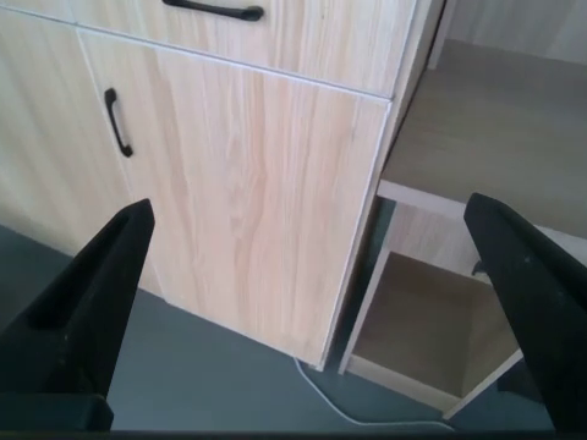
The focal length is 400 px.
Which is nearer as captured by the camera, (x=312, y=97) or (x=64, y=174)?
(x=312, y=97)

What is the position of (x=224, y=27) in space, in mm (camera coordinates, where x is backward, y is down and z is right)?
(-493, -234, -85)

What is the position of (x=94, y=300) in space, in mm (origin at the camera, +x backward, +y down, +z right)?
(-87, 18, -44)

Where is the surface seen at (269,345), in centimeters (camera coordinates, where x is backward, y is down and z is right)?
(-107.4, 33.7, -6.5)

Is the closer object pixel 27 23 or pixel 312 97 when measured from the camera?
pixel 312 97

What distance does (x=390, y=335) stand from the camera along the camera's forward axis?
99.1 cm

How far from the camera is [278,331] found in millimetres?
995

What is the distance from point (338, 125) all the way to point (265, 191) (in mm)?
192

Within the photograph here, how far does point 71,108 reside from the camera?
0.75m

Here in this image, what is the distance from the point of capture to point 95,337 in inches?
3.46

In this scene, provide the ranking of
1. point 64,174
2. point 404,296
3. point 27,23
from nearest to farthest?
point 27,23
point 64,174
point 404,296

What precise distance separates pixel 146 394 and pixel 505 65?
1.09m

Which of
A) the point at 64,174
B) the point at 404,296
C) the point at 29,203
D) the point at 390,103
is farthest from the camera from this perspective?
the point at 29,203

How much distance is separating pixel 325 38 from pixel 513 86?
42.9cm

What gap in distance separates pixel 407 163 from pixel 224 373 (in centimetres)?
76.9

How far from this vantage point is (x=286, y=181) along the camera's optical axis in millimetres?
626

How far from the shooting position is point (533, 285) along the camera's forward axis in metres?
0.10

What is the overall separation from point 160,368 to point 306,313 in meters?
0.48

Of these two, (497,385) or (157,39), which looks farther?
(497,385)

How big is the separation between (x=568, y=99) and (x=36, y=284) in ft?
5.03

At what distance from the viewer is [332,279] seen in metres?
0.75

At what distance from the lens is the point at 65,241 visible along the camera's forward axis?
127.5 cm

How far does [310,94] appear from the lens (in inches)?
19.97
